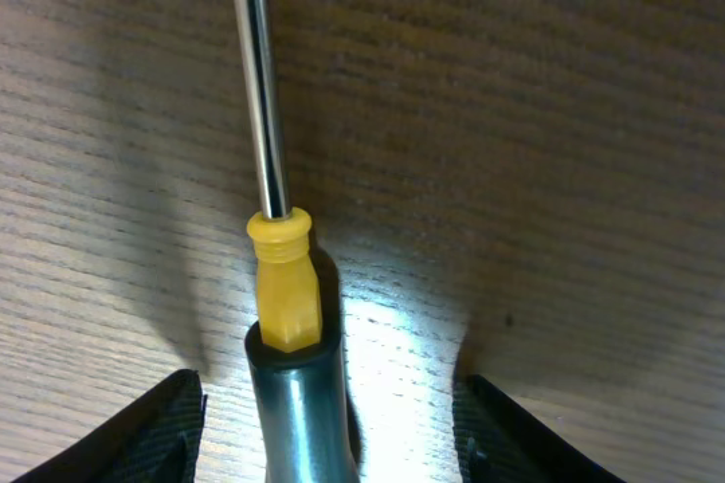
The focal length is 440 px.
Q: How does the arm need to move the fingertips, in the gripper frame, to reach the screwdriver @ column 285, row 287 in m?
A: left 0.007m, up 0.032m, back 0.007m
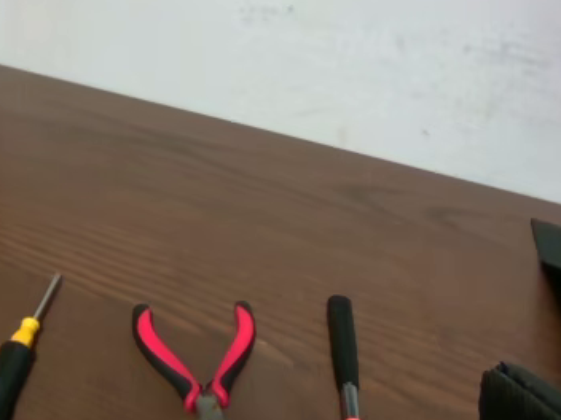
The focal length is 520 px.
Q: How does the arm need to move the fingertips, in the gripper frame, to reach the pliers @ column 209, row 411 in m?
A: left 0.013m, down 0.150m, forward 0.131m
